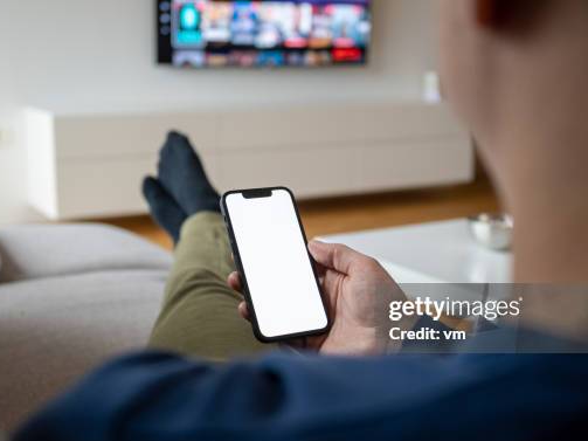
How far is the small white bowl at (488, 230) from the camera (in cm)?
213.5
